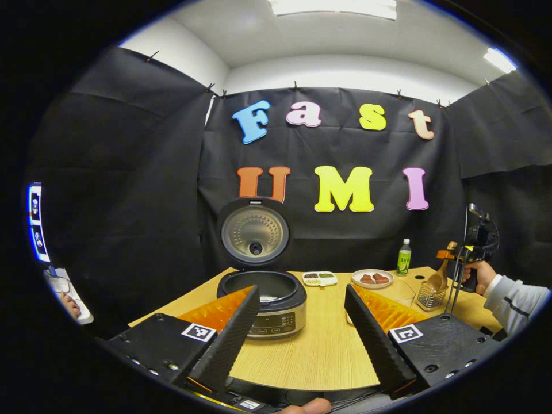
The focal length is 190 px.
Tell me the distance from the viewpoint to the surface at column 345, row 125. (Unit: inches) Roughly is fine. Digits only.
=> 38
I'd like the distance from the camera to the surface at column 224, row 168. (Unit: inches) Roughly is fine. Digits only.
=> 43
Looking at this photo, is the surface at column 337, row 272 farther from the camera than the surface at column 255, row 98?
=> No.
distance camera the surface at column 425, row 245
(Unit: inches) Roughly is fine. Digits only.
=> 29
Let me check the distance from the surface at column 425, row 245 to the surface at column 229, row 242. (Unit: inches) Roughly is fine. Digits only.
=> 39
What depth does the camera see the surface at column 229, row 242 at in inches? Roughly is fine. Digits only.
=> 20
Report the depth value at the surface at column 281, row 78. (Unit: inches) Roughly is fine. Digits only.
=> 46
